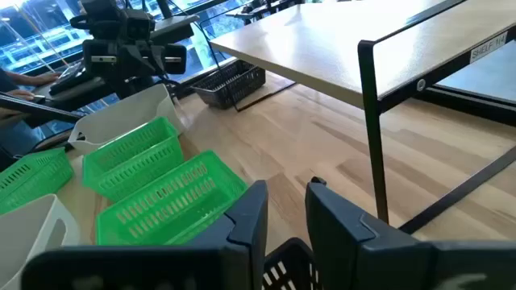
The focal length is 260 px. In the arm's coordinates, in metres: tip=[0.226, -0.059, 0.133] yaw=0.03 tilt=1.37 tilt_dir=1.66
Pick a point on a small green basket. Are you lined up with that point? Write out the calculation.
Small green basket: pixel (135, 159)
Where the gripper would land if lowered straight down: below the picture
Error right in the picture ≈ -0.235 m
Error up in the picture ≈ 0.235 m
Picture right, in the arm's axes = (cos(yaw), sin(yaw)) = (cos(0.03), sin(0.03)) = (1.000, 0.030)
Picture up, in the arm's axes = (-sin(yaw), cos(yaw)) = (-0.030, 1.000)
Move = error right × picture right + error up × picture up = -0.235 × (1.000, 0.030) + 0.235 × (-0.030, 1.000) = (-0.242, 0.228) m
Goal = tip + move = (0.226, -0.059) + (-0.242, 0.228) = (-0.016, 0.169) m
Length of the move = √((-0.242)² + 0.228²) = 0.332 m
Lined up (within 0.02 m)? 0.332 ≥ 0.02, so no
